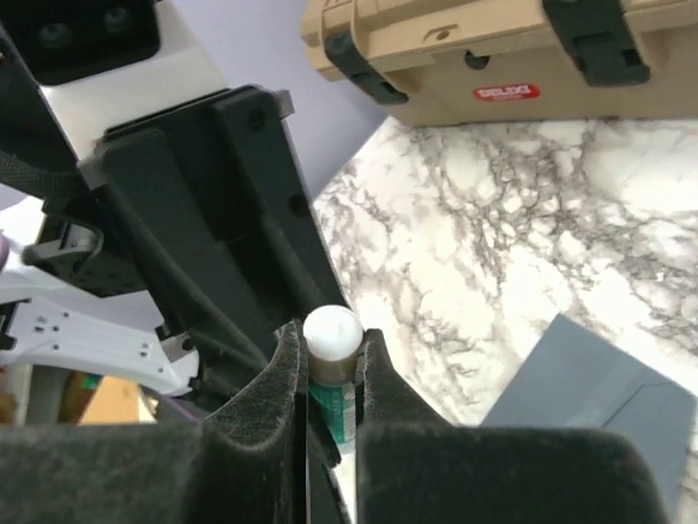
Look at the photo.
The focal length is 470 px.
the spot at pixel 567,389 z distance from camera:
405 mm
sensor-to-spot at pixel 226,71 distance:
667 mm
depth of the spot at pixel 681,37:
330 mm
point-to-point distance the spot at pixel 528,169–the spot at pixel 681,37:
205 mm
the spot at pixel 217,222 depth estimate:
175 mm
